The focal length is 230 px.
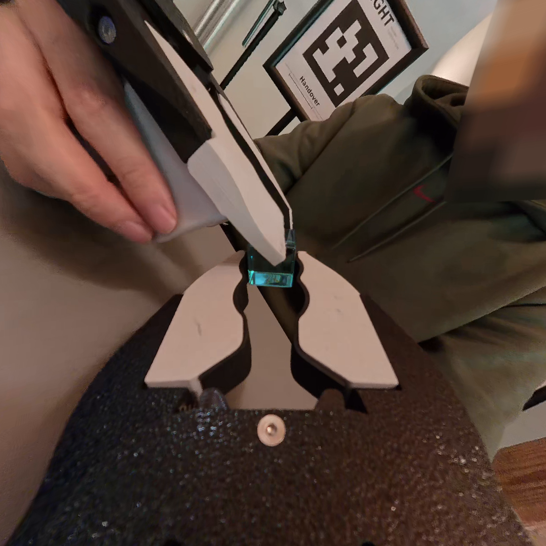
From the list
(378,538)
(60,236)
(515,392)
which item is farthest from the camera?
(515,392)

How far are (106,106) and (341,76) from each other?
71.2cm

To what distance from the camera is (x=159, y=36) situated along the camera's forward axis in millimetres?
79

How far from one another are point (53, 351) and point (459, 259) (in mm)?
400

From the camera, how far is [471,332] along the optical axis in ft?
0.911

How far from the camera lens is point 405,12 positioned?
521 mm

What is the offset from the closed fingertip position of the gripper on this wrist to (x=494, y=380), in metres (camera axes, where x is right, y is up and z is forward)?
(0.244, -0.128, 0.109)

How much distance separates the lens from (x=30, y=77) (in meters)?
0.082

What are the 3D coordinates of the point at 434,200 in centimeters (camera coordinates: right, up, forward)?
(22.5, 10.2, 32.0)

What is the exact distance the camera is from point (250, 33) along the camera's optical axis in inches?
28.29

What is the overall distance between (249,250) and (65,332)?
0.095 meters

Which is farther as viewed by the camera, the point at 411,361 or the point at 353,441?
the point at 411,361

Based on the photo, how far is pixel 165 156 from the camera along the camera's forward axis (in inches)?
3.63

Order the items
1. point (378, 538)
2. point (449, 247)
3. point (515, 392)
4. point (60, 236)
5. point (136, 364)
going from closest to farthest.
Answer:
point (378, 538), point (136, 364), point (60, 236), point (515, 392), point (449, 247)

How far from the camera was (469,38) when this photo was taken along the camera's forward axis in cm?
193.9

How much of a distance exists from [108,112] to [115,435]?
104 millimetres

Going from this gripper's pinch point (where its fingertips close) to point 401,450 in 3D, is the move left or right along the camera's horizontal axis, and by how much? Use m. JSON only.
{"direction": "right", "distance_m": 0.026}

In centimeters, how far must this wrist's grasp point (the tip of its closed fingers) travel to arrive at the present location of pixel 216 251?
13.6

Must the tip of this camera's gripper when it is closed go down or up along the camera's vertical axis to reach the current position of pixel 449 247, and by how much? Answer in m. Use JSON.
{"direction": "up", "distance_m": 0.024}

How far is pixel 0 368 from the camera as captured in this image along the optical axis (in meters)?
0.086

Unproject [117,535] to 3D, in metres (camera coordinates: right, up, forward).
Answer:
(-0.025, -0.042, 0.037)

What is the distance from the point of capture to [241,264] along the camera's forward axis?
114 mm

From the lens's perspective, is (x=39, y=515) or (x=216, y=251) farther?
(x=216, y=251)

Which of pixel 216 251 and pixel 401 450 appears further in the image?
pixel 216 251

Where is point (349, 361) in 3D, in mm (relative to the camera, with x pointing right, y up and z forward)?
(23, -26, 68)

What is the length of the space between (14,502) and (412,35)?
879mm

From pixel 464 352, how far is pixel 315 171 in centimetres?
30.8
